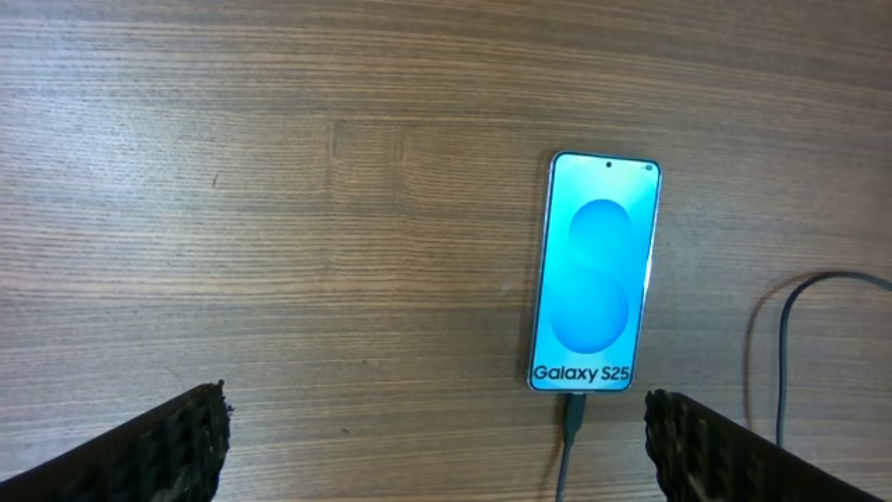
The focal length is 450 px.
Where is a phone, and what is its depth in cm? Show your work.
Location: (600, 225)
Edge pixels: (579, 391), (607, 157)
Size in the image = √((607 − 579)² + (391 − 157)²) = 236 px
True size ≈ 14.3 cm
Distance = focal length × true size ÷ size in the image = 450 × 14.3 ÷ 236 = 27.3 cm
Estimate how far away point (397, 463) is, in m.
0.275
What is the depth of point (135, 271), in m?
0.234
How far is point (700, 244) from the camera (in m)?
0.292
